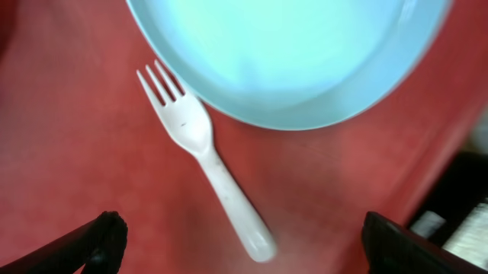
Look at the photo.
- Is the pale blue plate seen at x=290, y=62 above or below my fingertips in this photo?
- Above.
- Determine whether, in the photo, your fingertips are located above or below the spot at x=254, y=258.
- Above.
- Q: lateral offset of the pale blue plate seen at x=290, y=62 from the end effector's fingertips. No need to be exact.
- 0.03 meters right.
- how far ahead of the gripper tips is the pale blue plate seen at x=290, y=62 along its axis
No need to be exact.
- 0.08 meters.
